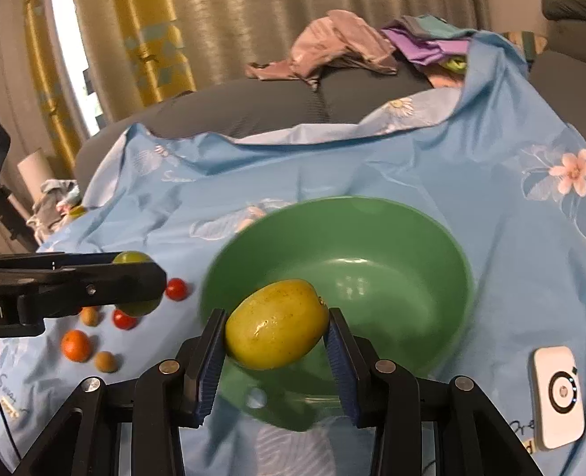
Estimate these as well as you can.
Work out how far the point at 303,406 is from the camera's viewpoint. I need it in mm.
121

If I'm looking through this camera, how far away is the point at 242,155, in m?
0.603

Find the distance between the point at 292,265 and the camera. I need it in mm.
298

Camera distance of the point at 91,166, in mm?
635

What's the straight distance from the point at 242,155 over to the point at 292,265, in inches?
15.5

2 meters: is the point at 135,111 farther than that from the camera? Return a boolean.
False

